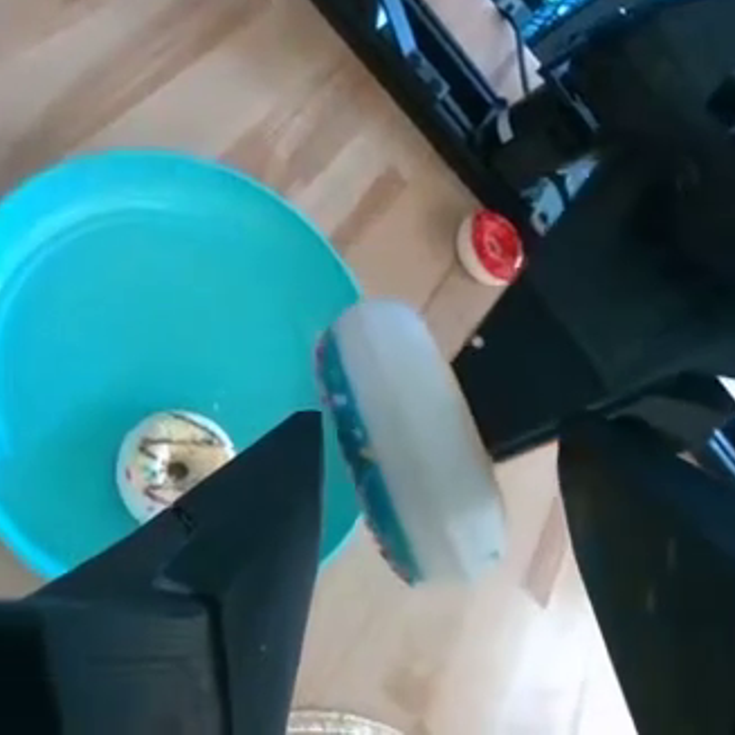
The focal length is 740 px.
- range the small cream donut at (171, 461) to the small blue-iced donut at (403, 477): 200 mm
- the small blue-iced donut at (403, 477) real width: 20 mm
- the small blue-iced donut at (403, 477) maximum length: 46 mm
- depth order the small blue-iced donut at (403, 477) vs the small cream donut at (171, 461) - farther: the small cream donut
